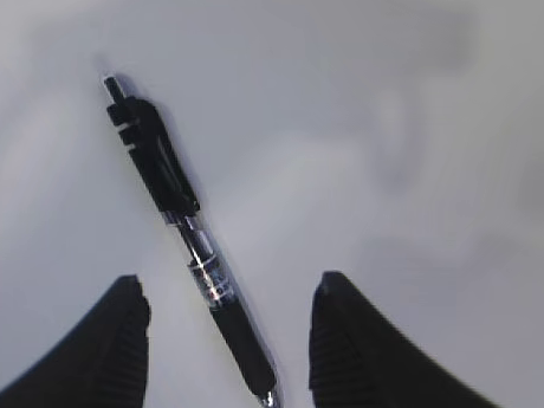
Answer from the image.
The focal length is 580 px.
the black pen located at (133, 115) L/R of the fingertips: left
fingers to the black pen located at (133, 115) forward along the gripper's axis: 9.8 centimeters
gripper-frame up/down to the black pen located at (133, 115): up: 0.5 centimeters
